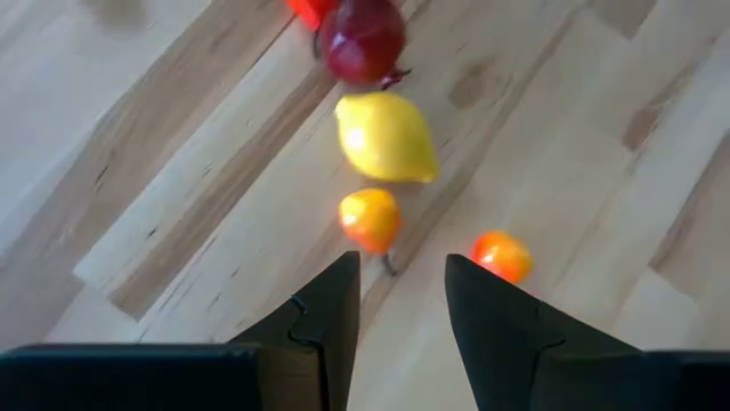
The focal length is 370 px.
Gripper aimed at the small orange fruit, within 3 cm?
yes
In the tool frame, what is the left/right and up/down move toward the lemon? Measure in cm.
left by 0.1 cm / up by 2.6 cm
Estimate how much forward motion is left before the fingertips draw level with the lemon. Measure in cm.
8.8 cm
